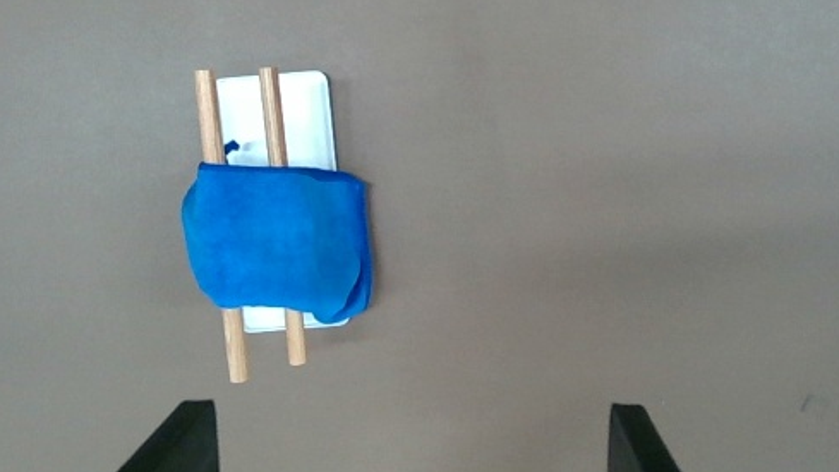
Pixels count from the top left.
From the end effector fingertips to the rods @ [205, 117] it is 389 mm.
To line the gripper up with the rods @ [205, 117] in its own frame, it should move 175 mm to the left and 89 mm up.
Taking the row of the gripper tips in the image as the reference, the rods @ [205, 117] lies above it.
